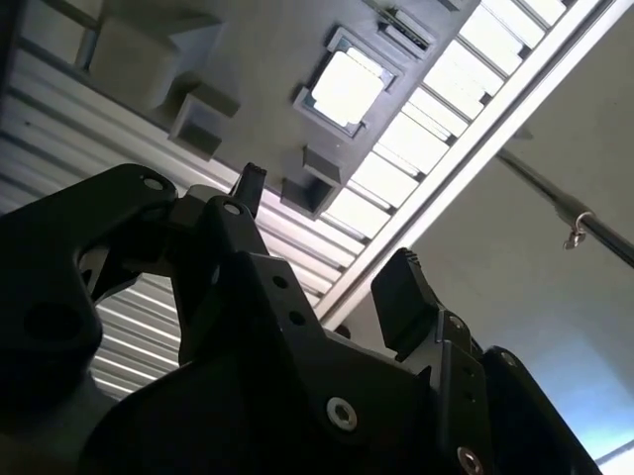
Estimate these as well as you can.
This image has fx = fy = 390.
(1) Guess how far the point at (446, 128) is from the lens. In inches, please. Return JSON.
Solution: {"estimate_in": 12.7}
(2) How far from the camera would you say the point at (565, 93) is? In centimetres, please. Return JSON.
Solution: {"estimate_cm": 110.8}
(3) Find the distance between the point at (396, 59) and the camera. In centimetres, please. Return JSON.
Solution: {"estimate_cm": 28.5}
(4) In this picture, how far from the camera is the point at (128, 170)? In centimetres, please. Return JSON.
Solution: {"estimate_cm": 10.0}
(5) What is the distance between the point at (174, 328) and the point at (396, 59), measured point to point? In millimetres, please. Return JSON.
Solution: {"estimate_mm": 351}
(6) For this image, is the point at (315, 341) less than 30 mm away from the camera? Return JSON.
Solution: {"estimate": false}
